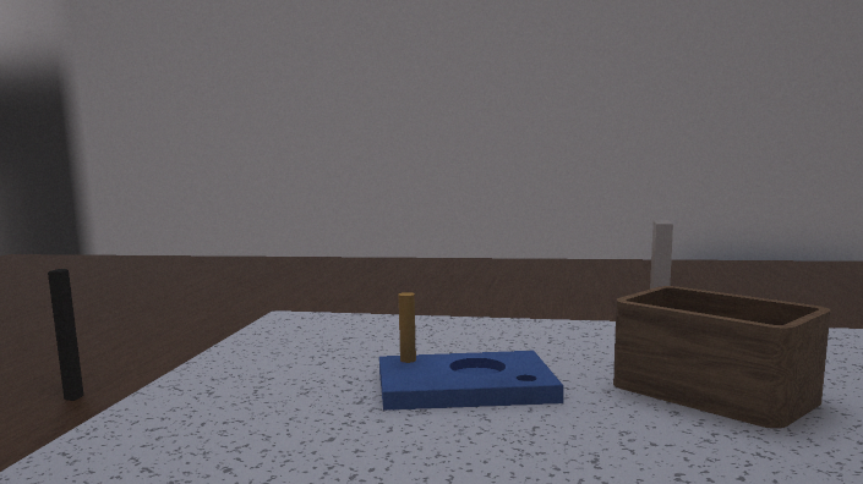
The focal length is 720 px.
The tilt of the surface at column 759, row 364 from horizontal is 90°.
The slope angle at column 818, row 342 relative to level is 90°.
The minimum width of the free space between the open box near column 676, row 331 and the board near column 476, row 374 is 41 mm.
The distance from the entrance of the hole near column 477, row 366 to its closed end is 7 mm.
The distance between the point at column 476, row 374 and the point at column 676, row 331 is 129 mm.
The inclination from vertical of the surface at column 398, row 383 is 90°.
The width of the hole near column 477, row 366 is 38 mm.
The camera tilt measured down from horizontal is 8°.
